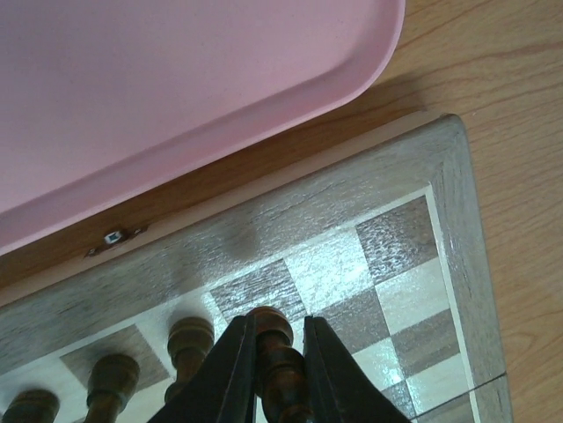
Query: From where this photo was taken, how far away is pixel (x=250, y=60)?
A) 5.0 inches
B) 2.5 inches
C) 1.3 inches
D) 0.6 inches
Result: A
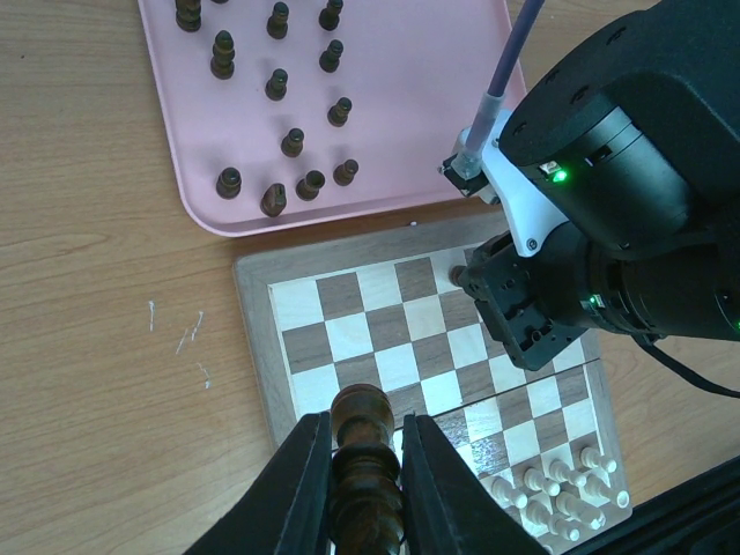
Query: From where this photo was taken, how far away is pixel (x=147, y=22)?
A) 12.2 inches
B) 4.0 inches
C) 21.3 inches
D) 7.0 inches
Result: A
